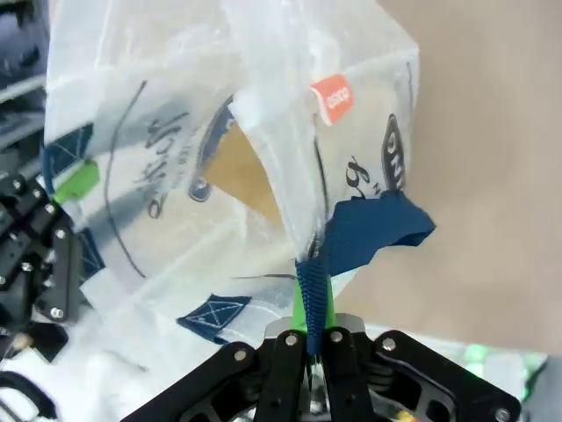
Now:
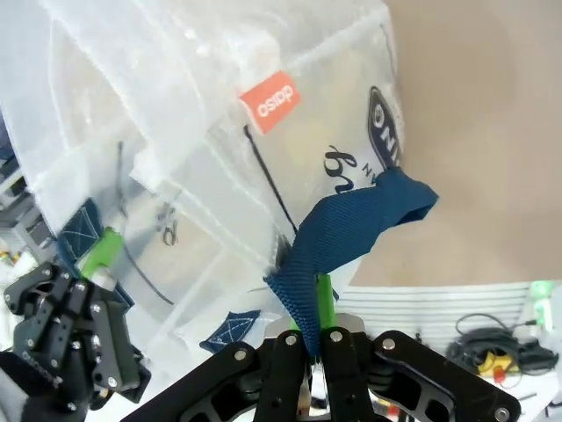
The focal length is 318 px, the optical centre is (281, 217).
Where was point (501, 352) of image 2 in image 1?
hidden
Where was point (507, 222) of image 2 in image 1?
[466, 283]
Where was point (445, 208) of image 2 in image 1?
[413, 255]
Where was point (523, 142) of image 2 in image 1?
[503, 215]
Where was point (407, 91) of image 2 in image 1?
[413, 138]
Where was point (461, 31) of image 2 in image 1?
[480, 99]
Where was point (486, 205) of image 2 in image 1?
[451, 262]
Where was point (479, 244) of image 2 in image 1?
[434, 297]
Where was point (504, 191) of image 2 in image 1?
[472, 254]
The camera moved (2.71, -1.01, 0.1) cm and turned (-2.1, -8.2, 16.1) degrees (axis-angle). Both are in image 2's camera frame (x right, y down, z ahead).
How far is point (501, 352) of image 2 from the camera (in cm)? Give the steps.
Match in image 1: hidden, so can't triangulate
Depth ~ 67.2 cm
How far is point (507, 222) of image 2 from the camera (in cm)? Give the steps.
Match in image 1: (466, 283)
Lens distortion: too large to triangulate
Depth ~ 34.4 cm
